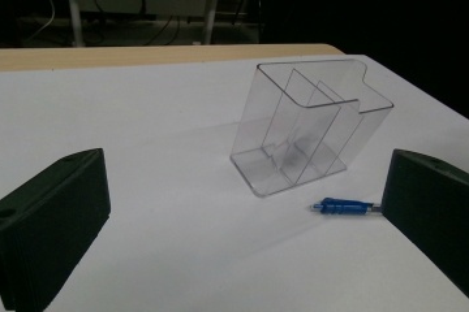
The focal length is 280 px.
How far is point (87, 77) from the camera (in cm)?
33.9
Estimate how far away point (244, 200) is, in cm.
25.2
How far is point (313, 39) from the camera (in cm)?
123.8
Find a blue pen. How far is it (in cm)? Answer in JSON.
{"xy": [331, 206], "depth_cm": 25.6}
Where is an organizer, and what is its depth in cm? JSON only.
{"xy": [315, 113], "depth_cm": 19.9}
